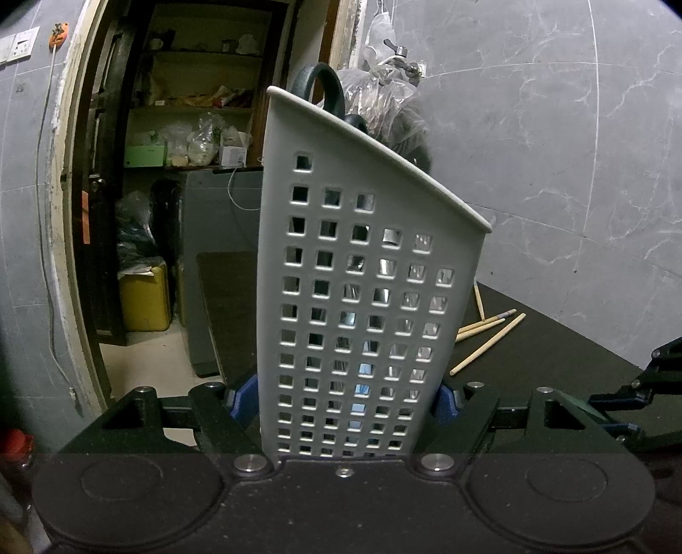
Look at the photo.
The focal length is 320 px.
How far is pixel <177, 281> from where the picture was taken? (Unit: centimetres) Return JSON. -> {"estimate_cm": 131.7}
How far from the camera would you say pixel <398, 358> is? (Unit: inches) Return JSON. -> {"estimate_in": 3.8}
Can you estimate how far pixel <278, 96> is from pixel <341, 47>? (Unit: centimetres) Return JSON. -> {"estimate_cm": 90.5}
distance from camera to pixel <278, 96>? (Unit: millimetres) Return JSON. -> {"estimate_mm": 68}
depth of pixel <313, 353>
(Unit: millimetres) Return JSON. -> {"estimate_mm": 96}
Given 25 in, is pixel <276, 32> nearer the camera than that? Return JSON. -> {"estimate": false}
